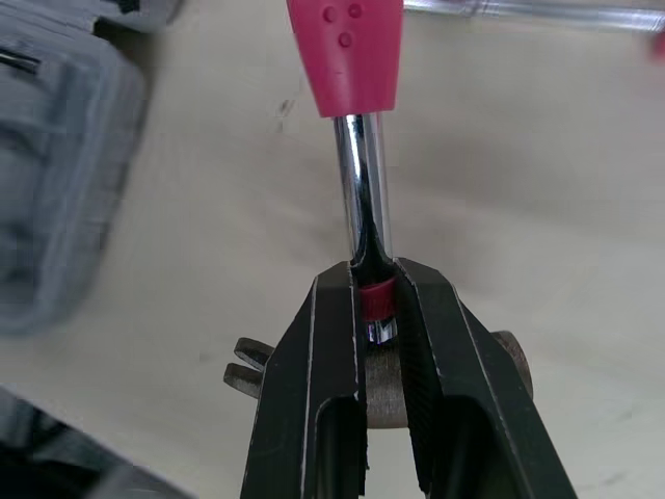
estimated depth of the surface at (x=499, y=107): 0.137 m
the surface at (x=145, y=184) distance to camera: 0.166 m
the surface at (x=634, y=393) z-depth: 0.128 m
